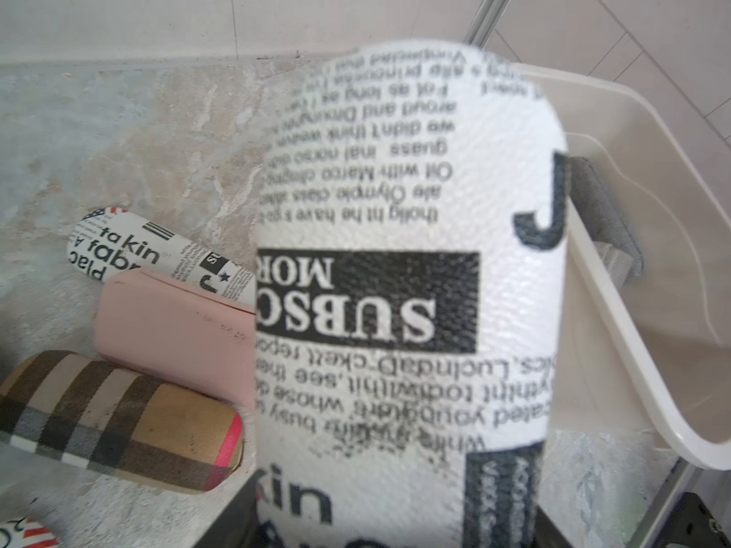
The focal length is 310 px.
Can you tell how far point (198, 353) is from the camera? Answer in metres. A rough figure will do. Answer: roughly 0.24 m
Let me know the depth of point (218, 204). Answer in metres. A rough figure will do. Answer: roughly 0.33 m
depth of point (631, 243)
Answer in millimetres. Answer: roughly 336 mm
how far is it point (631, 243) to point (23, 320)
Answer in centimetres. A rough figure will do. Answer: roughly 58 cm
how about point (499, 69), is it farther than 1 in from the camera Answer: yep
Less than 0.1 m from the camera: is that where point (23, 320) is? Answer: nope
